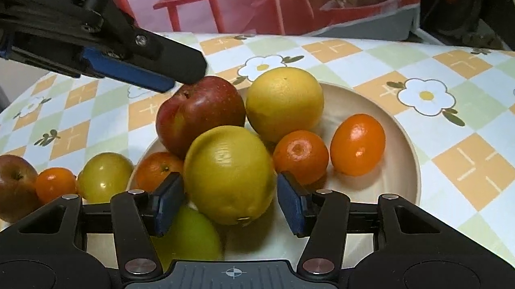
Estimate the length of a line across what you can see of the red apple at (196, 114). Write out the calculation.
Actual size ≈ 6.5 cm
Edges: (158, 135), (238, 92)
Size in the image = √((238 - 158)² + (135 - 92)²) = 91 px
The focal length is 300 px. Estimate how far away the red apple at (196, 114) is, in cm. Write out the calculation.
Depth = focal length · actual size / size in the image = 300 · 6.5 / 91 = 21.4 cm
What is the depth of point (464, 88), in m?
0.220
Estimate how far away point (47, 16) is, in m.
0.091
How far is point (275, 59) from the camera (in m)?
0.345
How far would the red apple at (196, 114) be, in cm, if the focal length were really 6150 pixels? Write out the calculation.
Depth = focal length · actual size / size in the image = 6150 · 6.5 / 91 = 439.3 cm
